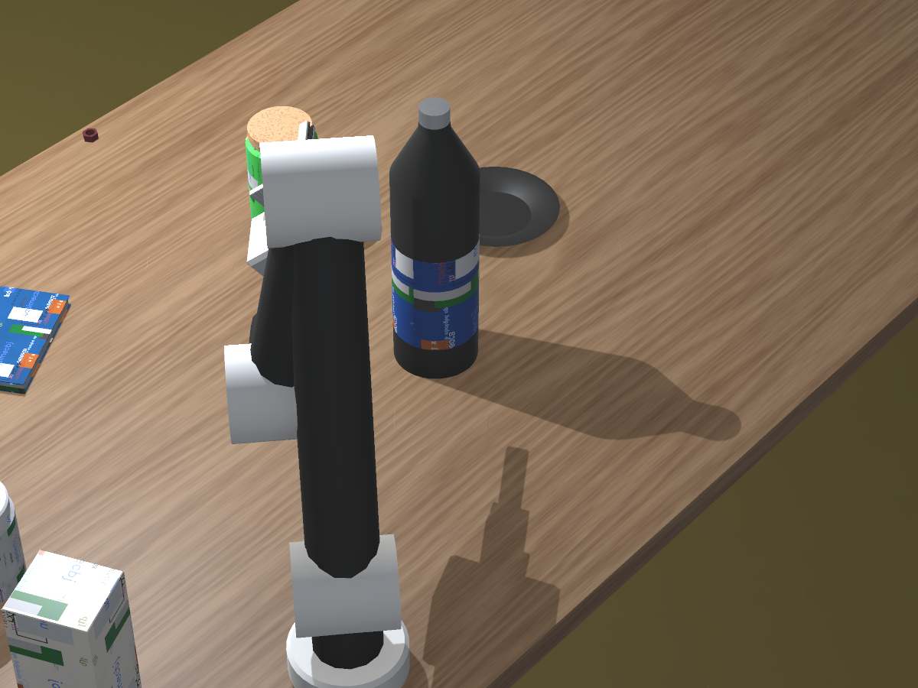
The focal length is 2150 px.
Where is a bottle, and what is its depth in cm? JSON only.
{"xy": [434, 248], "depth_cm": 208.6}
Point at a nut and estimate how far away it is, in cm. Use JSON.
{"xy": [90, 134], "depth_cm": 250.9}
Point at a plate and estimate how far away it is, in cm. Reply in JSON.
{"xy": [514, 206], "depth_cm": 240.6}
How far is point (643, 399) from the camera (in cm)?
218.1
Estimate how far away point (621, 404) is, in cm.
217.5
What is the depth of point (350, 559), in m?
1.80
